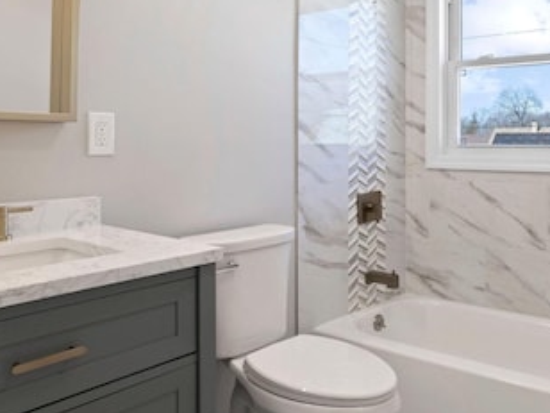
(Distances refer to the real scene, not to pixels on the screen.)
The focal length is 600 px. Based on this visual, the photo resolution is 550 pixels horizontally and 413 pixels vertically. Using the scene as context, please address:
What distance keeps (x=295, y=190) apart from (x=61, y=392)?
1376 millimetres

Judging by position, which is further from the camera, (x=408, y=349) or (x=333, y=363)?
(x=408, y=349)

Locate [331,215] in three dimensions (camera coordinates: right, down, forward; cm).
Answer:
(25, 4, 260)

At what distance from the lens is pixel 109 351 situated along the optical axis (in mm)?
1270

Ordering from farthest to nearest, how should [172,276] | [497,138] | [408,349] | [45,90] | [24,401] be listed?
[497,138]
[408,349]
[45,90]
[172,276]
[24,401]

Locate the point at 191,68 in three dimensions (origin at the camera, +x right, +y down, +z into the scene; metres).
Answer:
(-0.27, -0.47, 2.05)

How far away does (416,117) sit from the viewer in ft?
9.71

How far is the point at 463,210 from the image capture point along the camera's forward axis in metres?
2.80

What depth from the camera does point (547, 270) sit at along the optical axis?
253cm

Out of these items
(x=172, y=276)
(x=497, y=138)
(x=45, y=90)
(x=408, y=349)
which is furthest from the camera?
(x=497, y=138)

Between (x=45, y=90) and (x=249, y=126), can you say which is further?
(x=249, y=126)

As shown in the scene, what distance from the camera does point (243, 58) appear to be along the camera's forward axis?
2.20 metres

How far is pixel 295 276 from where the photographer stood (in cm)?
248

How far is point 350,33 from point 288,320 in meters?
1.29

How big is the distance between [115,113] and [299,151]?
81 cm

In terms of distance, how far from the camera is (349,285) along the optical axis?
2.72 meters

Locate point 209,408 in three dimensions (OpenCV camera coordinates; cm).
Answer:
(-14, 46, 144)

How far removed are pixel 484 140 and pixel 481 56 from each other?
0.42 metres

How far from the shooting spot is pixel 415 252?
3.01 meters

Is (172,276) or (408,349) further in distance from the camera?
(408,349)

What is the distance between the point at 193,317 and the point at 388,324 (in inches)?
61.6

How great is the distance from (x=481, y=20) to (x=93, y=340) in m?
2.39

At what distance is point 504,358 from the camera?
8.45 feet
